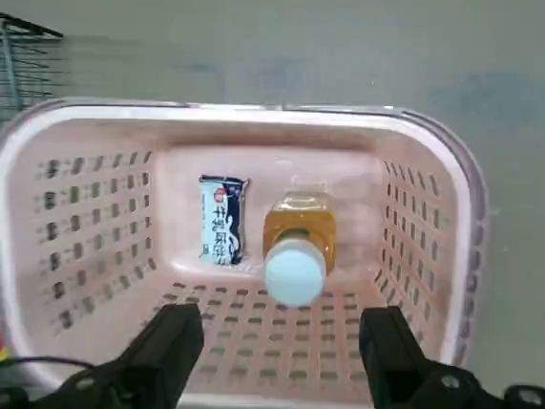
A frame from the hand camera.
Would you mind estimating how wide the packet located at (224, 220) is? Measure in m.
0.040 m.
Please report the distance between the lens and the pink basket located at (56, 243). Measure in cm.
26.0 cm.
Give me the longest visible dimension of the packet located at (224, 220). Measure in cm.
8.9 cm.
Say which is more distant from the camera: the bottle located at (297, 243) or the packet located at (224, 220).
The packet.
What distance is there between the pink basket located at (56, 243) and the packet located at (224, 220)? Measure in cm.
14.5 cm.
